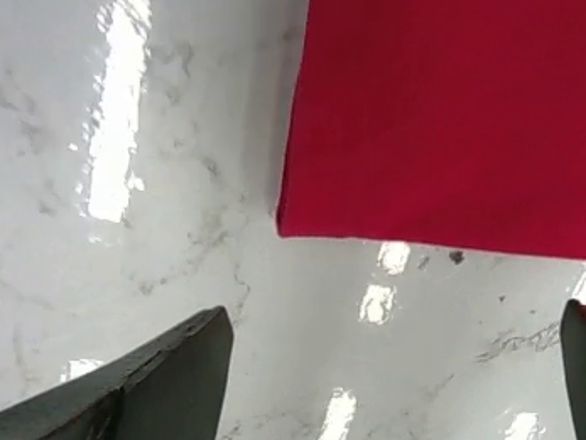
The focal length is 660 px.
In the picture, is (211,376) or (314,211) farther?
(314,211)

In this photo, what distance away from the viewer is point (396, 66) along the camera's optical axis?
0.195m

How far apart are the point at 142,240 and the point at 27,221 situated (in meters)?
0.034

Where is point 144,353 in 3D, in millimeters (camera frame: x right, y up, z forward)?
(-25, -23, 118)

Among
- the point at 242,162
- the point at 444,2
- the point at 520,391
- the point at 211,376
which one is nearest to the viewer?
the point at 211,376

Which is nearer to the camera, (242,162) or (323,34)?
(323,34)

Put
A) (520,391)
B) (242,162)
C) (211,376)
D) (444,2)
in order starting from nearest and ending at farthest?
(211,376), (444,2), (242,162), (520,391)

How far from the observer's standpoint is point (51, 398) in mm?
99

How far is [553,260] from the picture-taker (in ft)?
0.763

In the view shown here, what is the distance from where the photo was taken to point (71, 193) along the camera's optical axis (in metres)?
0.213

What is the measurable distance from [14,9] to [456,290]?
6.39 inches

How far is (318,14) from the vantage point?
0.187m

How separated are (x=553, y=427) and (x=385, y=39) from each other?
0.183m

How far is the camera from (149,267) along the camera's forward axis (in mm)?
225

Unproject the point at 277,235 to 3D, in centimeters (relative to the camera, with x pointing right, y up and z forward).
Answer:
(-0.4, -0.5, 22.2)

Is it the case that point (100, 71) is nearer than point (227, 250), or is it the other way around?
point (100, 71)

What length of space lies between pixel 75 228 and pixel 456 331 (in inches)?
5.38

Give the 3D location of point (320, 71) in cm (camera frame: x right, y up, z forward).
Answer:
(0.8, 4.3, 19.4)

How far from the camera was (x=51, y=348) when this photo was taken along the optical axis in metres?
0.237

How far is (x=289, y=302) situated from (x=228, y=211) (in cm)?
4.0

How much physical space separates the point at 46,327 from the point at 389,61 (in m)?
0.143

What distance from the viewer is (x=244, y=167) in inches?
8.34

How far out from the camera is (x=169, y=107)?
20.3cm
